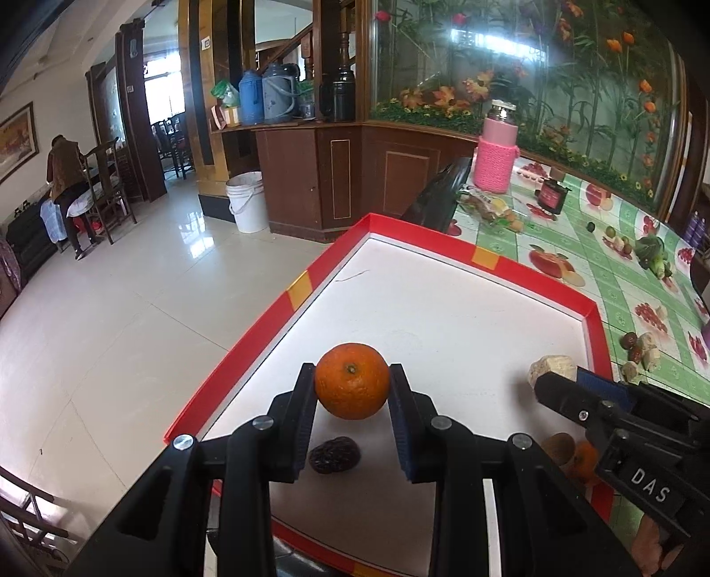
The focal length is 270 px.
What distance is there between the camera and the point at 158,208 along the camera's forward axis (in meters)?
2.30

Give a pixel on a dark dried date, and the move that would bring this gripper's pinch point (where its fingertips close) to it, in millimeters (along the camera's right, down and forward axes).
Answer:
[334,455], offset (-9, 43, -9)

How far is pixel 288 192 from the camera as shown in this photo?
1.50 m

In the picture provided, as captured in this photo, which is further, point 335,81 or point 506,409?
point 335,81

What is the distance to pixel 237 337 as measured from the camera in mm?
1138

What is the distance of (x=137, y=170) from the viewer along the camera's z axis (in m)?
2.24

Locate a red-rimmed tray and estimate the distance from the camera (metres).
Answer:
[488, 260], 0.237 metres

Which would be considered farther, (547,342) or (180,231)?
(180,231)

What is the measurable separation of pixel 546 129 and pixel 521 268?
4.269 ft

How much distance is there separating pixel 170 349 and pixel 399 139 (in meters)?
1.51

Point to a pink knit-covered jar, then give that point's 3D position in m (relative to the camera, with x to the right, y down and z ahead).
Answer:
[496,153], at (0.261, -0.267, 0.397)

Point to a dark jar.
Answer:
[553,193]

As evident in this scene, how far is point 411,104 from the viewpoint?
1093 millimetres

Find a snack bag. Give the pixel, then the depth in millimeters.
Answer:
(486, 207), 327 millimeters

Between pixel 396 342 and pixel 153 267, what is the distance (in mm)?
1959

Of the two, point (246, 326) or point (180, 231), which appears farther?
point (180, 231)

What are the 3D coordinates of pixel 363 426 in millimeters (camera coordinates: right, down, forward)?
(6, 73, 146)

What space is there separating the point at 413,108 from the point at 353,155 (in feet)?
1.35

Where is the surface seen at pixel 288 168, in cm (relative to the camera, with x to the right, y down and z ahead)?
(-36.2, -73.6, 138.1)

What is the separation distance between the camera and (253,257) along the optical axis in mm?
1559

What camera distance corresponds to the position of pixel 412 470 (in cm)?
6.6

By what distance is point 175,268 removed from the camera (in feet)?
4.93

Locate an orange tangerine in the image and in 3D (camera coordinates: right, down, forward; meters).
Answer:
(352, 381), at (0.000, 0.031, 0.101)
